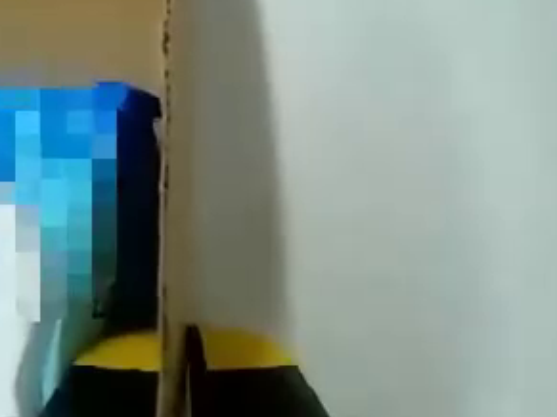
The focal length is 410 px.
depth of the point at column 439, row 39

Around 16.3 centimetres

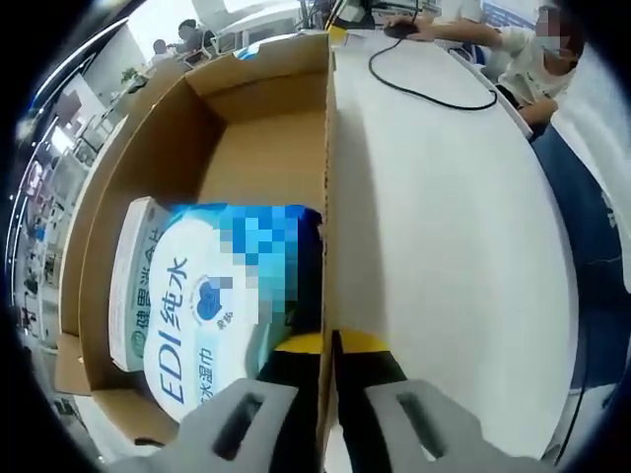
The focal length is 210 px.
depth of the point at column 279, row 98

Around 17.2 centimetres

